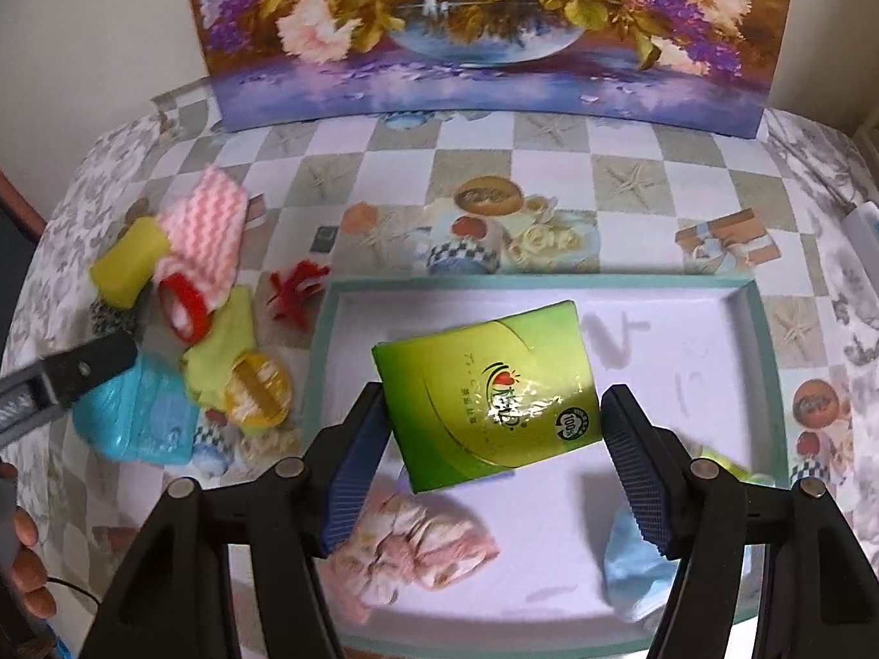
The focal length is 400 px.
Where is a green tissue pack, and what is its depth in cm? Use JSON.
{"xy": [488, 394], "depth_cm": 10.9}
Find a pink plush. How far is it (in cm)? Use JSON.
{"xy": [413, 546], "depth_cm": 17.8}
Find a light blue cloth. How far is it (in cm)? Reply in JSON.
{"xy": [634, 573], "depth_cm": 16.5}
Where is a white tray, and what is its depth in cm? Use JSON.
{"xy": [764, 345], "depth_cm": 22.1}
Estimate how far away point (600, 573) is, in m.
0.184
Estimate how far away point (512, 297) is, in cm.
25.7
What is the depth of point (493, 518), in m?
0.203
